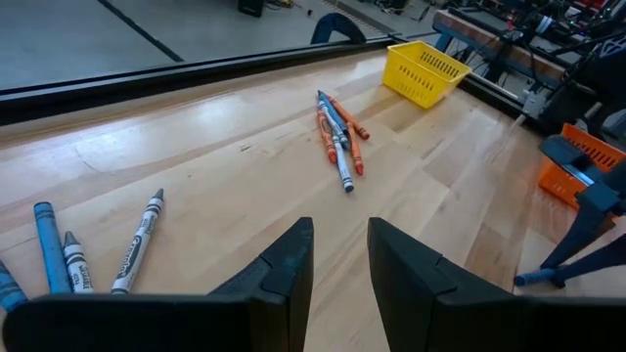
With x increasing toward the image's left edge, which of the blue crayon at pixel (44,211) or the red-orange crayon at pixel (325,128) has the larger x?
The blue crayon
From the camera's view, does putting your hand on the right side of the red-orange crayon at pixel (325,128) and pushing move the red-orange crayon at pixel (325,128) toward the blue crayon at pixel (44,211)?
Yes
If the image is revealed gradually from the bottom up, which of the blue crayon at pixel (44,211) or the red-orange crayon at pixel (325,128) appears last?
The red-orange crayon
